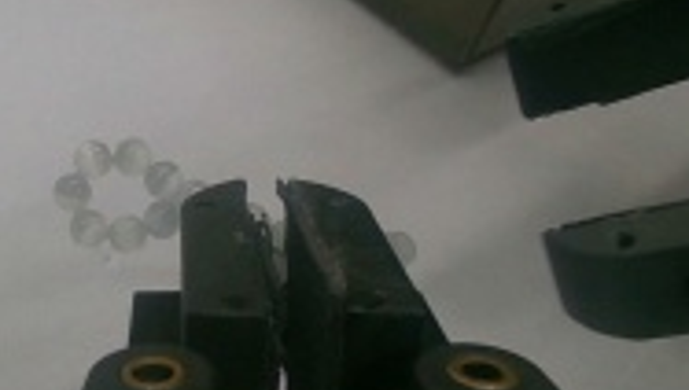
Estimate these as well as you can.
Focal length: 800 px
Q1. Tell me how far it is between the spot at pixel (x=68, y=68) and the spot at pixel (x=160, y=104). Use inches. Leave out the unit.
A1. 1.1

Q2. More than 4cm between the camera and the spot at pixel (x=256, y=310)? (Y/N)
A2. Y.

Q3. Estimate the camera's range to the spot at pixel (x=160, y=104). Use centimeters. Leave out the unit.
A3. 20.9

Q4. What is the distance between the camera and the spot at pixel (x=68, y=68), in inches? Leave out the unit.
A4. 8.2

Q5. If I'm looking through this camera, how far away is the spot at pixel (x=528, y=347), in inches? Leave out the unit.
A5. 7.5

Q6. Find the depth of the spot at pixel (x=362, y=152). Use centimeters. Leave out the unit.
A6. 22.2

